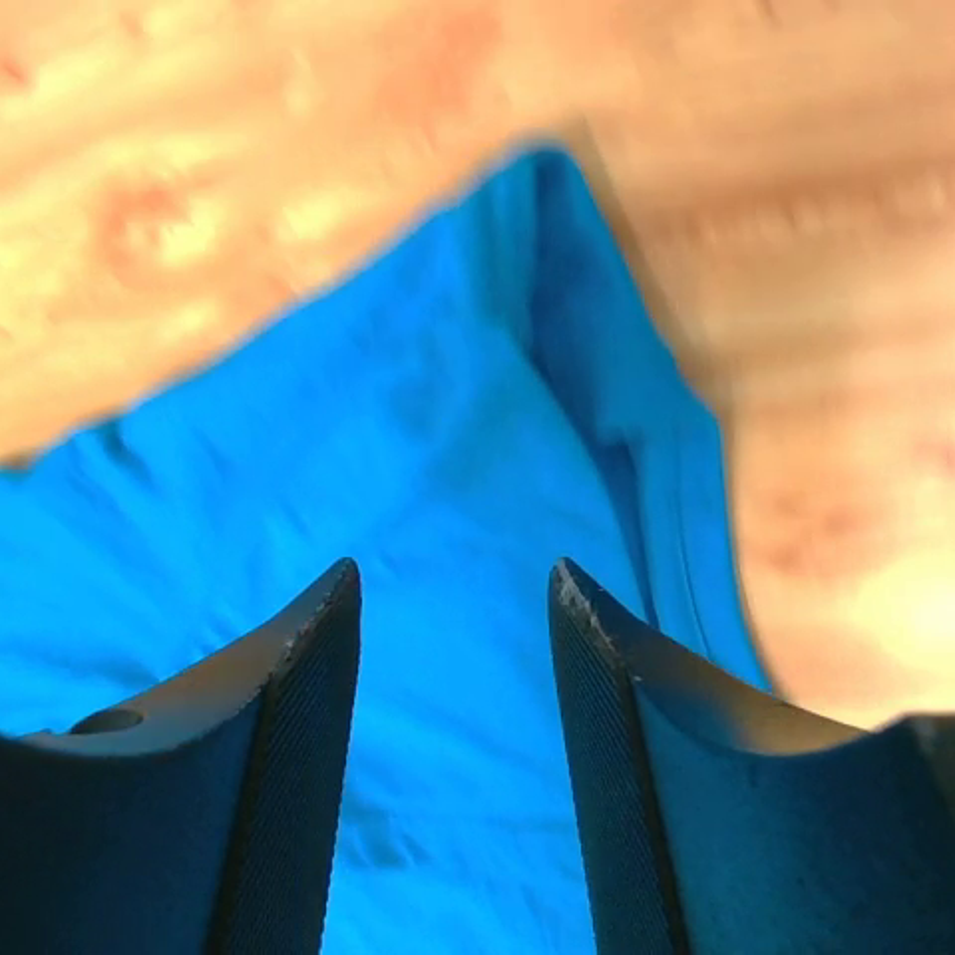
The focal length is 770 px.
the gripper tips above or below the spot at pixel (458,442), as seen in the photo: below
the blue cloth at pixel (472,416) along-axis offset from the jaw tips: 7cm
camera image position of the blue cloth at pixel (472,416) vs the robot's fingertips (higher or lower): higher
